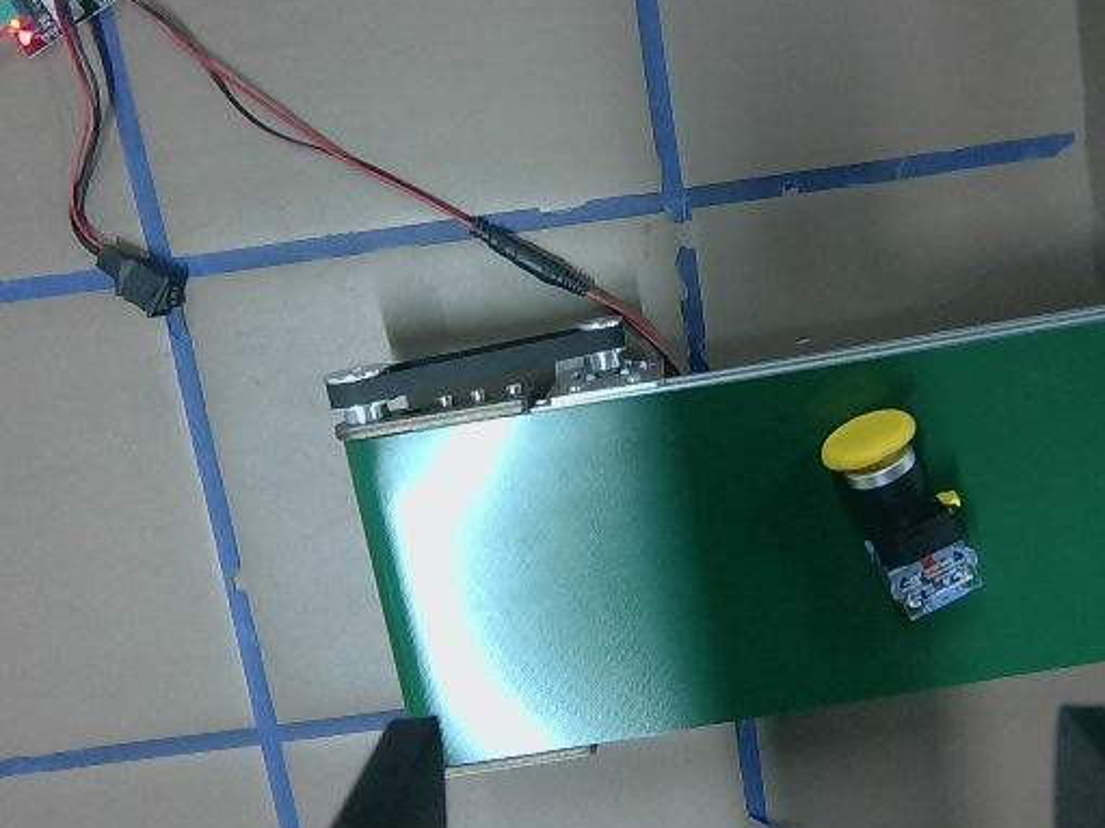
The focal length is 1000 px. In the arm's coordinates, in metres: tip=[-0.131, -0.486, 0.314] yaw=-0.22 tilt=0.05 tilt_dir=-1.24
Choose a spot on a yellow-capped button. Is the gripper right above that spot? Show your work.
Yellow-capped button: pixel (870, 439)
Where the gripper would land: (683, 422)
Gap right in the image ≈ 0.074 m
Gap up in the image ≈ -0.007 m
Image right, in the arm's axes = (cos(yaw), sin(yaw)) = (cos(-0.22), sin(-0.22)) = (0.976, -0.218)
Image up, in the arm's axes = (-sin(yaw), cos(yaw)) = (0.218, 0.976)
Move = gap right * image right + gap up * image up = 0.074 * (0.976, -0.218) + (-0.007) * (0.218, 0.976) = (0.071, -0.023) m
Goal = tip + move = (-0.131, -0.486) + (0.071, -0.023) = (-0.060, -0.509) m
Distance to move = sqrt(0.071^2 + (-0.023)^2) = 0.075 m
Lined up (within 0.02 m)? 0.075 >= 0.02, so no
